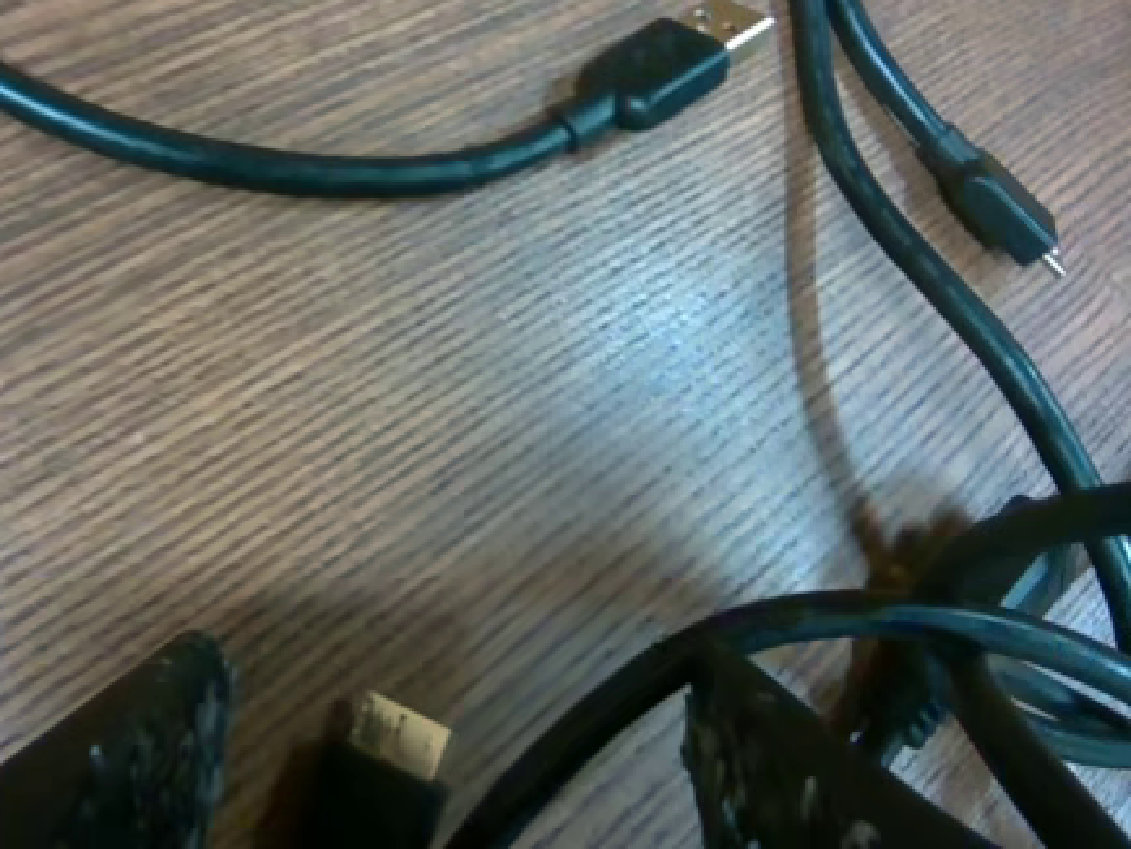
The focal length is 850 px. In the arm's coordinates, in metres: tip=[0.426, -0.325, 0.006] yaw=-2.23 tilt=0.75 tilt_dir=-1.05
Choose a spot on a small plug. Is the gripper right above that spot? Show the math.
Small plug: at (999, 209)
Where the gripper would land: (413, 666)
Offset right in the picture ≈ 0.111 m
Offset up in the picture ≈ 0.080 m
Picture right, in the arm's axes = (cos(yaw), sin(yaw)) = (cos(-2.23), sin(-2.23)) = (-0.612, -0.790)
Picture up, in the arm's axes = (-sin(yaw), cos(yaw)) = (0.790, -0.612)
Move = offset right · picture right + offset up · picture up = 0.111 · (-0.612, -0.790) + 0.080 · (0.790, -0.612) = (-0.005, -0.137) m
New position = tip + move = (0.426, -0.325) + (-0.005, -0.137) = (0.421, -0.462) m
Length of the move = √((-0.005)² + (-0.137)²) = 0.137 m
Lined up (within 0.02 m)? 0.137 ≥ 0.02, so no
